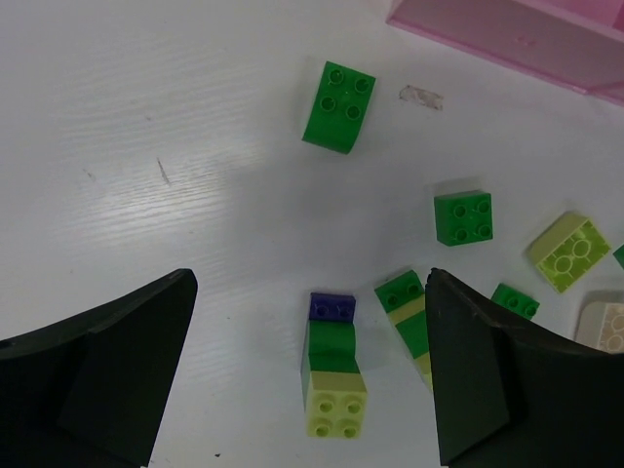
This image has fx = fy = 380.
The green square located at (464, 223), when compared with the dark green lego located at (345, 90) in the photo, sits on the right.
Carrying the dark green lego located at (345, 90) to the wider pink bin located at (566, 43) means a horizontal move to the right in the frame.
The vertical direction in the picture that takes the green square to the wider pink bin located at (566, 43) is up.
The green square is the target; the vertical direction the dark green lego located at (345, 90) needs to travel in the image is down.
